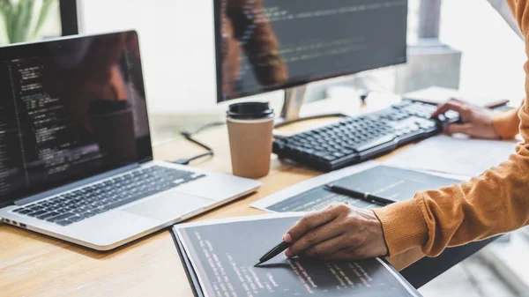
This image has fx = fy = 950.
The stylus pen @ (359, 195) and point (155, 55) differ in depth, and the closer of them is the stylus pen @ (359, 195).
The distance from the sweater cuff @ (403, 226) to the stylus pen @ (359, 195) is 16cm.
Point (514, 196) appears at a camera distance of 130cm.
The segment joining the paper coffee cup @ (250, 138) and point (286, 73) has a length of 28cm.
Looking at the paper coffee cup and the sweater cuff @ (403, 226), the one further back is the paper coffee cup.
